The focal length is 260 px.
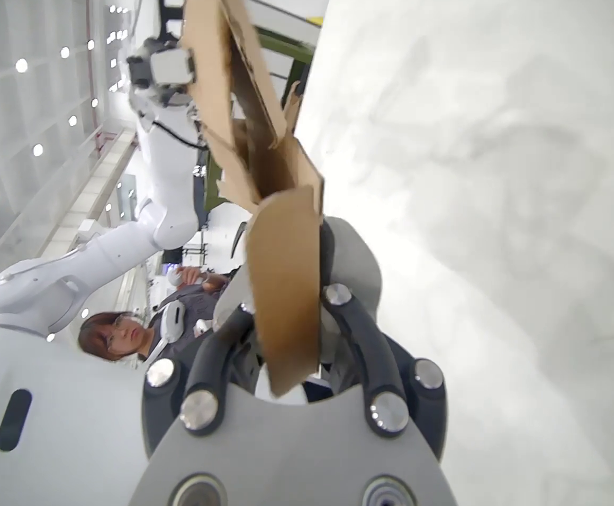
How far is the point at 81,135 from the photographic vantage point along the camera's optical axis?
532.3 cm

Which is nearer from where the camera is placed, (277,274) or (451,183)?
(277,274)

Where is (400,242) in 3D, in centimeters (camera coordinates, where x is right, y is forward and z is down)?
(11.7, 32.0, -1.4)

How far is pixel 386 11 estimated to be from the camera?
31.9 centimetres

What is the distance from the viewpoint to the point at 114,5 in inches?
173.99

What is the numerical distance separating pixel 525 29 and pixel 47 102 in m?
7.18

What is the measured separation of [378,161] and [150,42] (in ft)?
0.95

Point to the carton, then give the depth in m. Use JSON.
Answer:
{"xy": [285, 274], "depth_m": 0.081}

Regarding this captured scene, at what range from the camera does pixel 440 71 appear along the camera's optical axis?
252mm

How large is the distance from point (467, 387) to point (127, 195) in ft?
23.15

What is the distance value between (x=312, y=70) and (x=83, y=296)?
687mm

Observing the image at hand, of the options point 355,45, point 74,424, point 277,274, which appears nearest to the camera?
point 277,274

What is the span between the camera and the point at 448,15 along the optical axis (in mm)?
236

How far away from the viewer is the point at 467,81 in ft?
0.74

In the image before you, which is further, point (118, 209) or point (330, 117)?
point (118, 209)

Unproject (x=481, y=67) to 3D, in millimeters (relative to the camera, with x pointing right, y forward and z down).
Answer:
(166, 212, -175)

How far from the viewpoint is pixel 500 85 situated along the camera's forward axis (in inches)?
7.85

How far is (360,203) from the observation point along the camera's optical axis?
39.3 centimetres
